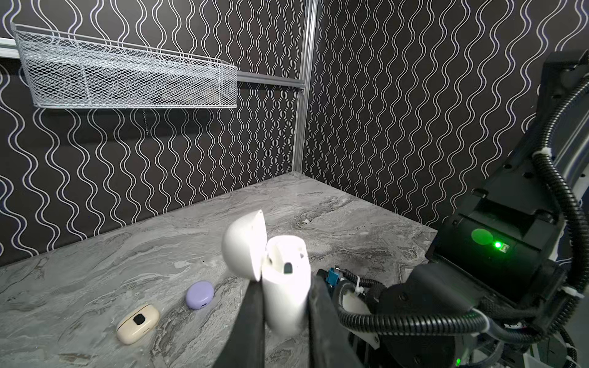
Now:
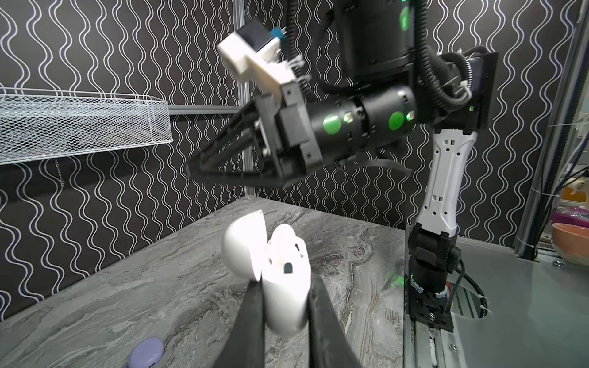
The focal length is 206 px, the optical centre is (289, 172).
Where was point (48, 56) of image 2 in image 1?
[144, 14]
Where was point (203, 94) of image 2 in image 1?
[267, 63]
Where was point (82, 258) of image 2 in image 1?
[154, 199]
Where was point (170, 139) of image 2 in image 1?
[234, 105]
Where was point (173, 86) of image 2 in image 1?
[241, 53]
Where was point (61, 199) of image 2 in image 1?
[143, 146]
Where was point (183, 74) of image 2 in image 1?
[252, 40]
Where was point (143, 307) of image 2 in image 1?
[198, 253]
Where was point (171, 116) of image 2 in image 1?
[237, 82]
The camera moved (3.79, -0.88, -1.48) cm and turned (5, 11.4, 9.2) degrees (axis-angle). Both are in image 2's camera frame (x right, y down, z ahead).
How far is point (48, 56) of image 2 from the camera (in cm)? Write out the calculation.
Match in image 1: (144, 14)
Lens distortion: small, but non-square pixels can throw off triangulation
Estimated depth ≈ 46.7 cm
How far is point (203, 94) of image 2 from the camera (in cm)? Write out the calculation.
Match in image 1: (267, 63)
Lens distortion: small, but non-square pixels can throw off triangulation
Estimated depth ≈ 81.8 cm
